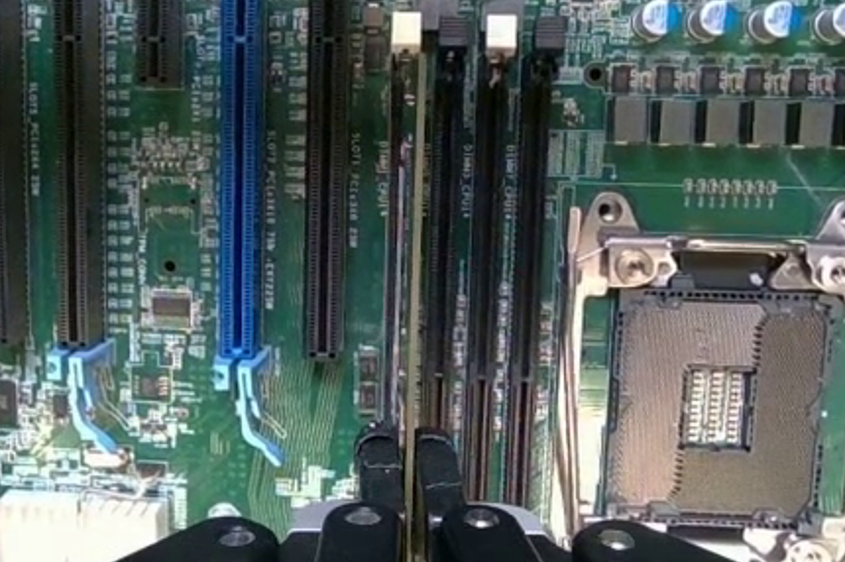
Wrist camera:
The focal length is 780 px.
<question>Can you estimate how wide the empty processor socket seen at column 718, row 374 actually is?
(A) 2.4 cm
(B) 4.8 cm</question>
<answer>(B)</answer>
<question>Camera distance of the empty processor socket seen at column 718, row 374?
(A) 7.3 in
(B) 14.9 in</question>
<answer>(A)</answer>
